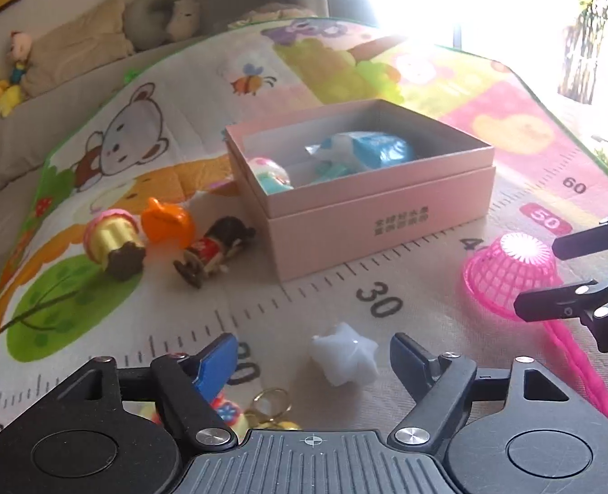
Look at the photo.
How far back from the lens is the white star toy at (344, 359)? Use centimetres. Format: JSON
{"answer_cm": 15.6}
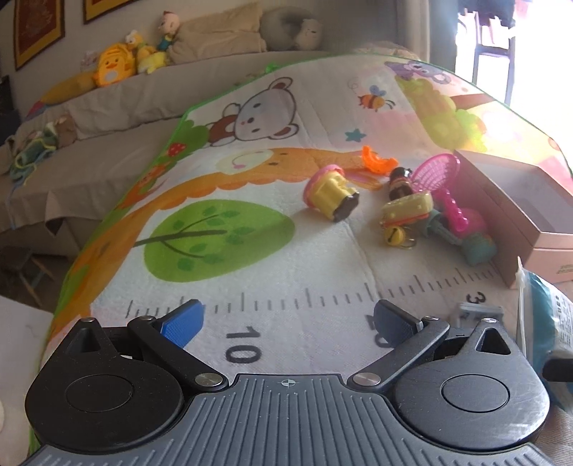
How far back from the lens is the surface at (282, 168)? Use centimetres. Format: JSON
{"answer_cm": 40.1}
